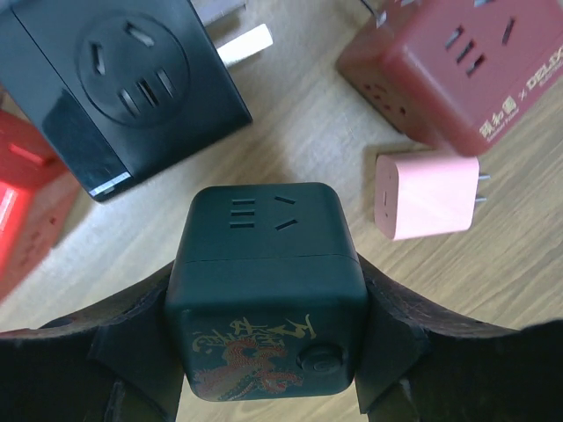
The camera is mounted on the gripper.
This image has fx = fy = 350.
**To make the dark red cube at <457, 61> bump the dark green cube socket by a sideways shove, should the shove go rightward or leftward, as the camera sees it?**
Leftward.

**Starting at the black cube at <123, 88> and applying the offset to the dark green cube socket twice, on which side of the dark green cube socket do you land, right or left?**
Right.

**Suppose the black cube at <123, 88> and the dark red cube at <457, 61> swapped positions. From the camera's view, which side of the black cube at <123, 88> would the dark red cube at <457, 61> sit on, left or right?**
Left.

